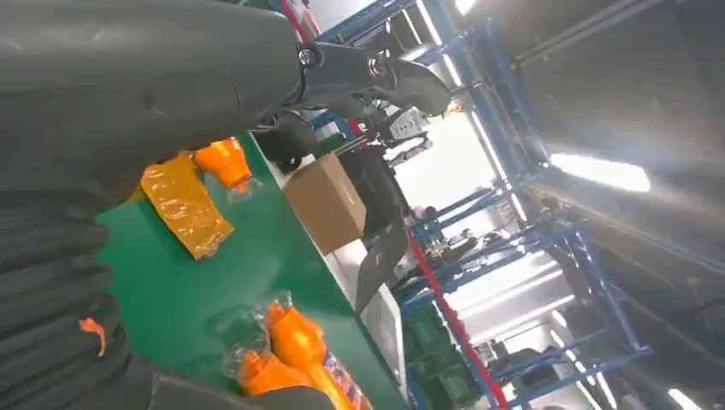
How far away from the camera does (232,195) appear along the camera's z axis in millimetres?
618

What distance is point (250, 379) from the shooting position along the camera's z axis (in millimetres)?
396
